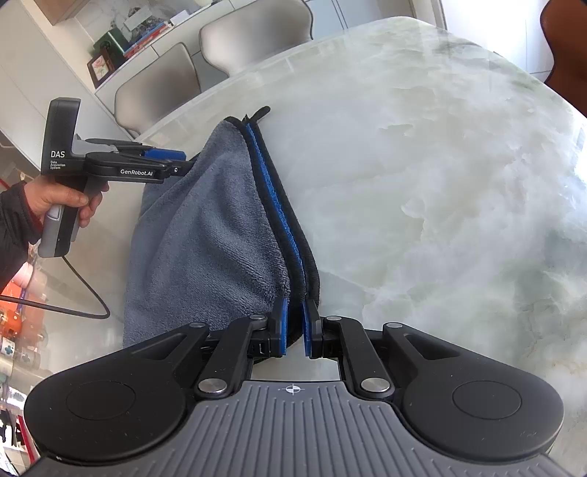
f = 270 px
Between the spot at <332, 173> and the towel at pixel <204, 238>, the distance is 0.135 meters.
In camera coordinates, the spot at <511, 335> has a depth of 0.136 meters.
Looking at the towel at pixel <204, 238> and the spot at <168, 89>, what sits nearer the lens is the towel at pixel <204, 238>.
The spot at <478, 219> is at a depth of 0.183 meters.
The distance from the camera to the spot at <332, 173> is 0.262 meters.
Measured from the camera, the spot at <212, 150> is 0.295 meters away.
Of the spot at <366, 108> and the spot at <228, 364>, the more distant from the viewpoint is the spot at <366, 108>.
